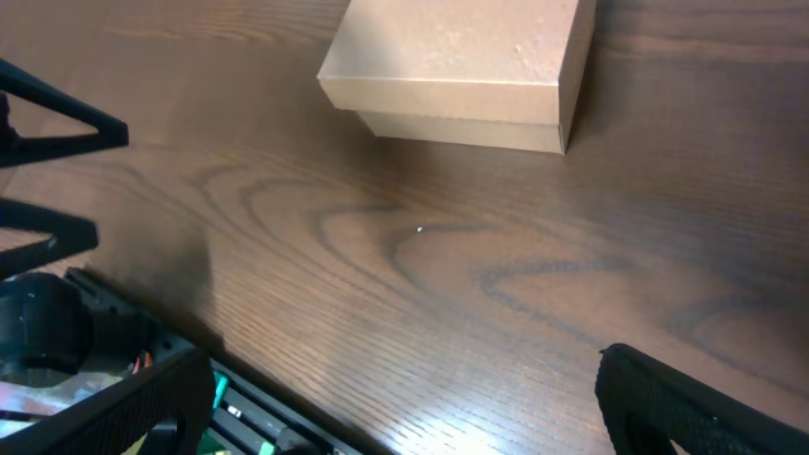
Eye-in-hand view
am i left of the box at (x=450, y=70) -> yes
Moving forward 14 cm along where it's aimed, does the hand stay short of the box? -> yes
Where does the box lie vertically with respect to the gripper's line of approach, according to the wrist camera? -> up: 5.1 cm
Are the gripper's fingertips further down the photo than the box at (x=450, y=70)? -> yes
